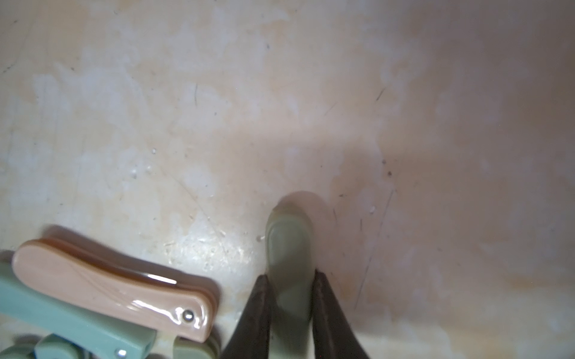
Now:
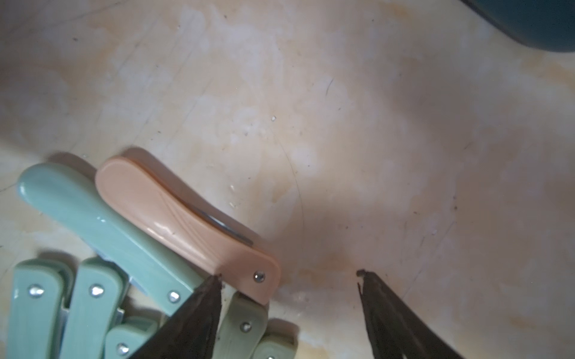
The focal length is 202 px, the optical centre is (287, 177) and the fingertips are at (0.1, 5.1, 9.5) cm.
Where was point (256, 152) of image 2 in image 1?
[150, 190]
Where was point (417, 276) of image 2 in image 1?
[369, 265]
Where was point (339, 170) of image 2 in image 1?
[239, 179]
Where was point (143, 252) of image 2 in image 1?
[78, 322]
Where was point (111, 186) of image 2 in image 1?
[28, 271]
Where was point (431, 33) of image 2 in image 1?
out of view
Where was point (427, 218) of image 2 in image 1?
[359, 197]
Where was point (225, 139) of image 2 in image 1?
[118, 189]
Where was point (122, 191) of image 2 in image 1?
[38, 273]
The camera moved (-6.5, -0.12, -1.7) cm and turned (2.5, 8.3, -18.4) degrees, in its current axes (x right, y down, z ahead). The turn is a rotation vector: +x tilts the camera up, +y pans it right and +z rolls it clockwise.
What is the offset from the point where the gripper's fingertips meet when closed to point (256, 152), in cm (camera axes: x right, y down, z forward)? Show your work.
Match in image 1: (150, 190)
Lens distortion: small
With the camera's turn undone = (150, 190) rotated by (-2.5, -8.3, 18.4) degrees = (105, 147)
Disparity in x = 105 - 256 = -151 px
Pixels from centre = 105 - 287 = -182 px
Depth = (focal length * move right - pixels from centre * move ahead) / disparity = (202 * (-6.5) - (-182) * (-1.7)) / (-151) = (-1313 - 309.4) / (-151) = -1622.4 / (-151) = 10.7 cm
Right of the camera = (x - centre x) * depth / focal length = (256 - 287) * 10.7 / 202 = -1.6 cm
Down from the camera = (y - centre y) * depth / focal length = (152 - 177) * 10.7 / 202 = -1.3 cm
Offset = (right, down, depth) - fingertips = (-1.6, -1.3, 10.7) - (0.1, 5.1, 9.5) = (-1.7, -6.4, 1.2) cm
Would closing now pinch that exact spot? no
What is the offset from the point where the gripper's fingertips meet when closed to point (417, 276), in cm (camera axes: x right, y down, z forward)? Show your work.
Match in image 1: (369, 265)
Lens distortion: small
With the camera's turn undone = (369, 265) rotated by (-2.5, -8.3, 18.4) degrees = (306, 289)
Disparity in x = 306 - 417 = -111 px
Pixels from centre = 306 - 287 = 19 px
Depth = (focal length * move right - pixels from centre * move ahead) / disparity = (202 * (-6.5) - 19 * (-1.7)) / (-111) = (-1313 - (-32.3)) / (-111) = -1280.7 / (-111) = 11.5 cm
Right of the camera ≈ 7.5 cm
Down from the camera ≈ 5.3 cm
Offset = (right, down, depth) - fingertips = (7.5, 5.3, 11.5) - (0.1, 5.1, 9.5) = (7.4, 0.2, 2.0) cm
Would closing now pinch that exact spot? no
